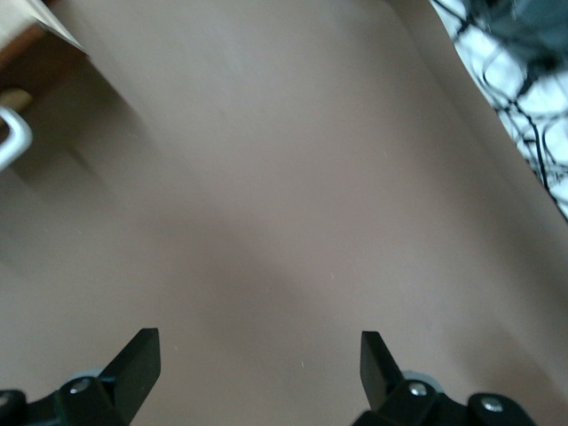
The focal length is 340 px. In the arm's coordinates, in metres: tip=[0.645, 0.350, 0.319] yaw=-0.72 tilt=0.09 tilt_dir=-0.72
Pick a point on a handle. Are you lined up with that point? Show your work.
Handle: pixel (19, 141)
Going straight down, the gripper lands at: (256, 230)
Gap right in the image ≈ -0.210 m
Gap up in the image ≈ 0.111 m
Image right, in the arm's axes = (cos(yaw), sin(yaw)) = (cos(-0.72), sin(-0.72)) = (0.752, -0.659)
Image up, in the arm's axes = (-sin(yaw), cos(yaw)) = (0.659, 0.752)
Move = gap right × image right + gap up × image up = -0.210 × (0.752, -0.659) + 0.111 × (0.659, 0.752) = (-0.085, 0.222) m
Target = tip + move = (0.645, 0.350) + (-0.085, 0.222) = (0.560, 0.572) m
Length of the move = √((-0.085)² + 0.222²) = 0.238 m
Lined up (within 0.02 m)? 0.238 ≥ 0.02, so no
